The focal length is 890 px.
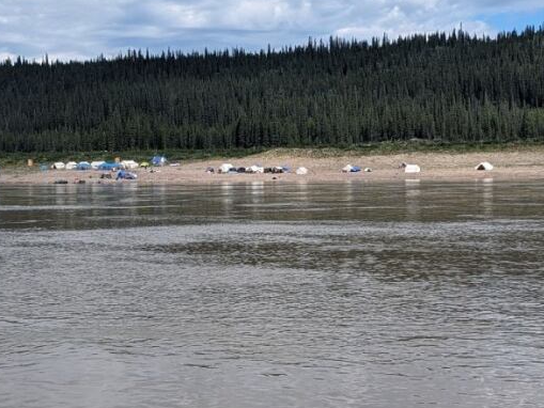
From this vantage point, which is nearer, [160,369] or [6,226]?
[160,369]

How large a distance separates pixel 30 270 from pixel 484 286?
9.96 metres

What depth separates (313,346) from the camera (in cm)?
1186

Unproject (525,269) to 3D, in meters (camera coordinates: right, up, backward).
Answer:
(5.28, -1.37, -18.76)

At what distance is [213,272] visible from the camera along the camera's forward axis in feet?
63.4

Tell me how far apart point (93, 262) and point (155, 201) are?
3013cm

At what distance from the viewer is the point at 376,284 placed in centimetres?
1709

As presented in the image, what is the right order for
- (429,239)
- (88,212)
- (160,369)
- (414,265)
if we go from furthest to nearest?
(88,212)
(429,239)
(414,265)
(160,369)

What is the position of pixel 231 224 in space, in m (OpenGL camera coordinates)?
(-1.48, -0.76, -32.19)

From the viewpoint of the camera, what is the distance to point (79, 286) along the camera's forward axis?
1743 cm

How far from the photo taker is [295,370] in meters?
10.6

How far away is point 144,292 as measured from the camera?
657 inches

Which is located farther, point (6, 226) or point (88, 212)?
point (88, 212)

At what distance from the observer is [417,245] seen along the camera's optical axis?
78.1ft

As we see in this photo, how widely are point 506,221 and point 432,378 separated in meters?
21.7

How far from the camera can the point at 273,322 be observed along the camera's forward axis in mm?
13608

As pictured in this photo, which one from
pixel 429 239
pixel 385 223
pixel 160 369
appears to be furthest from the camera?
pixel 385 223

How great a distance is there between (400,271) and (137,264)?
6292 mm

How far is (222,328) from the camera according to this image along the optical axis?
517 inches

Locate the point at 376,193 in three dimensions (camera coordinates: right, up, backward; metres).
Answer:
(6.48, 0.63, -55.23)

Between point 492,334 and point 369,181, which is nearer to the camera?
point 492,334

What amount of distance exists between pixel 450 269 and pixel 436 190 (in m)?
39.6

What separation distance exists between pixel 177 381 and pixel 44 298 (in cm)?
664
